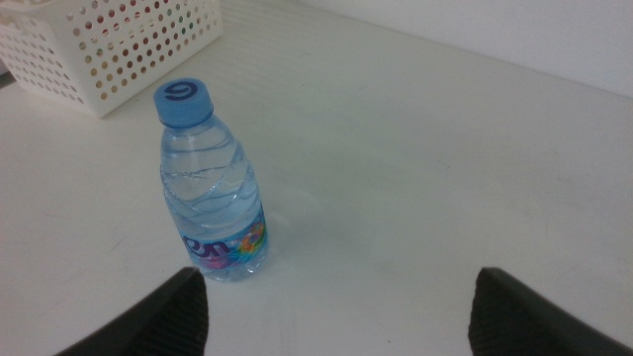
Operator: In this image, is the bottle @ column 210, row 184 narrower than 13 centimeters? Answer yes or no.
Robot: Yes
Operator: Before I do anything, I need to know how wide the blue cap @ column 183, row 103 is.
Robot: Width-wise, the blue cap @ column 183, row 103 comes in at 3.0 centimeters.
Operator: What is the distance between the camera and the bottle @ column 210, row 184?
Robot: The distance between the lens and the bottle @ column 210, row 184 is 28.8 centimeters.
